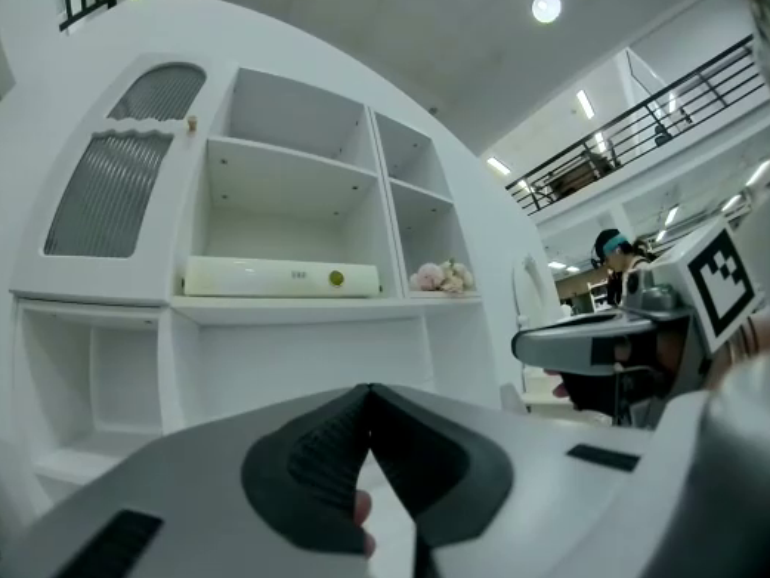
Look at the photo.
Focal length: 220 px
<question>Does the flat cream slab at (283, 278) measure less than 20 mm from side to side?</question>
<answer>no</answer>
